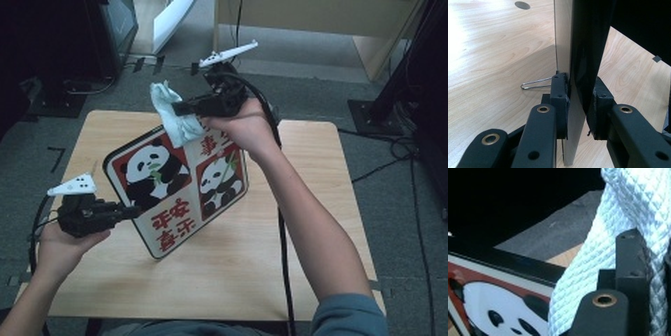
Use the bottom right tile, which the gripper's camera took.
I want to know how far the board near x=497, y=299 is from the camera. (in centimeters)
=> Close to 18.5 cm.
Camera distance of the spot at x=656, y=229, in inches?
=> Roughly 3.5 in.
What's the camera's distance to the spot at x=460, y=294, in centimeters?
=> About 21.1 cm.
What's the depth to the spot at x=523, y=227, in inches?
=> Approximately 54.1 in.
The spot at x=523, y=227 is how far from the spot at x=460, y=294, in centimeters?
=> The distance is about 117.5 cm.
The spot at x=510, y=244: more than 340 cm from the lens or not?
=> no
